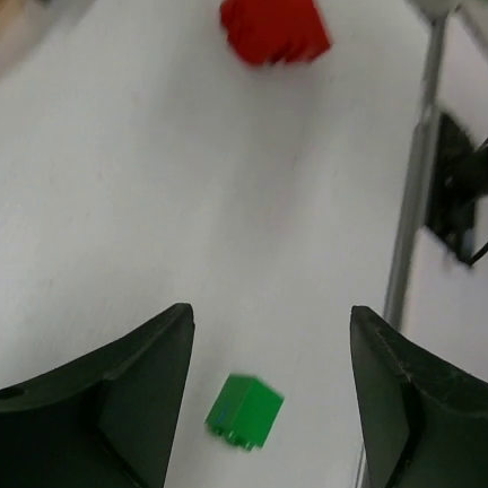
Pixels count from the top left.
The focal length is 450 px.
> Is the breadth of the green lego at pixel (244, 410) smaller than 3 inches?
yes
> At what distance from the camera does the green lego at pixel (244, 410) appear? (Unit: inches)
12
